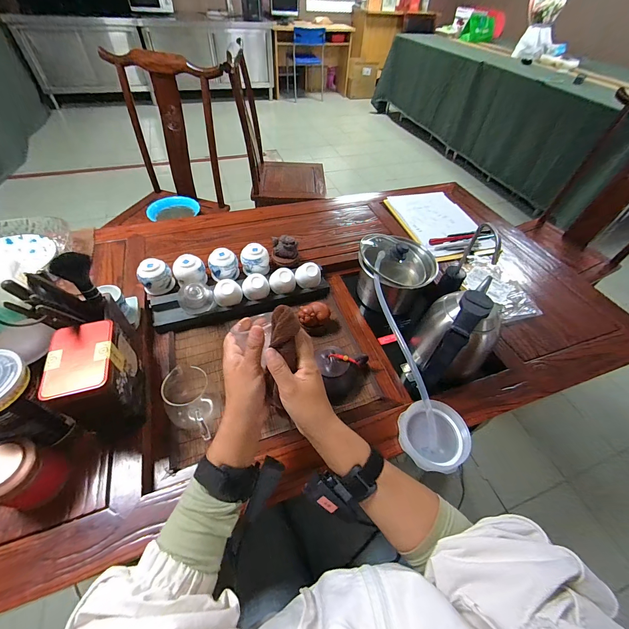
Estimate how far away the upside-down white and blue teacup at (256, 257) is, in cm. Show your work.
Edge pixels: (254, 242), (254, 273)
Physical size ≈ 7.4 cm
Apparent size = 273 - 242 = 31 px
Focal length ≈ 290 px
Depth = focal length × physical size / apparent size = 290 × 7.4 / 31 = 69.2 cm
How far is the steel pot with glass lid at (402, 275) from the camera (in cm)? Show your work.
Edge pixels: (398, 236), (398, 317)
Physical size ≈ 18.9 cm
Apparent size = 317 - 236 = 81 px
Depth = focal length × physical size / apparent size = 290 × 18.9 / 81 = 67.7 cm
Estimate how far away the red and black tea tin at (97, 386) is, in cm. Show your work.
Edge pixels: (104, 320), (104, 436)
Physical size ≈ 18.0 cm
Apparent size = 436 - 320 = 116 px
Depth = focal length × physical size / apparent size = 290 × 18.0 / 116 = 45.0 cm
